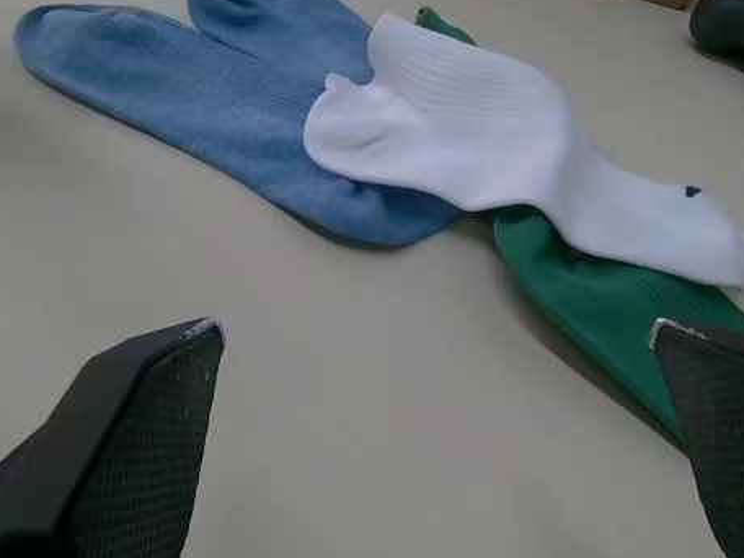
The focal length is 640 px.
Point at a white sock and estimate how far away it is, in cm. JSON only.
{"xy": [456, 121], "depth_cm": 26.0}
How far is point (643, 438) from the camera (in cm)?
20.0
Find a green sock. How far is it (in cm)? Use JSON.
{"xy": [604, 301], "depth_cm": 21.5}
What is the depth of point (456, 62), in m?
0.269
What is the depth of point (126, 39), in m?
0.283
